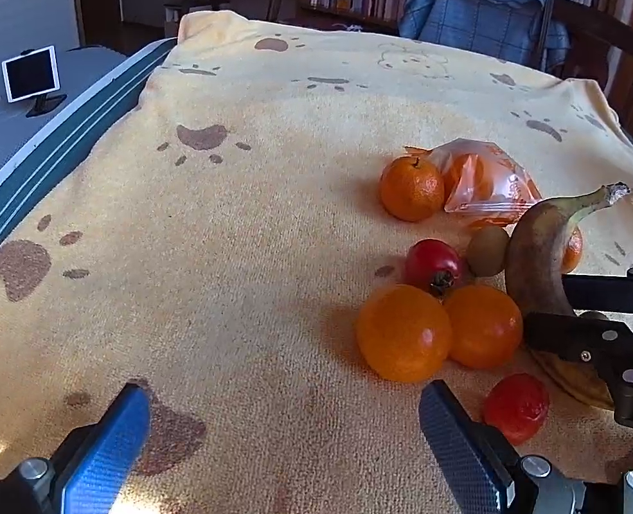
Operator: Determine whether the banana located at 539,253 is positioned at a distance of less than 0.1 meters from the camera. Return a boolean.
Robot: false
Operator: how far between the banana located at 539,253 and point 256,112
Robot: about 0.244 meters
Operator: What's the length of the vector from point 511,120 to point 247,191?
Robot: about 0.307 meters
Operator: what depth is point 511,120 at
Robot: about 0.375 meters
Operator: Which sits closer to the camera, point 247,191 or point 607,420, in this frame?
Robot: point 607,420
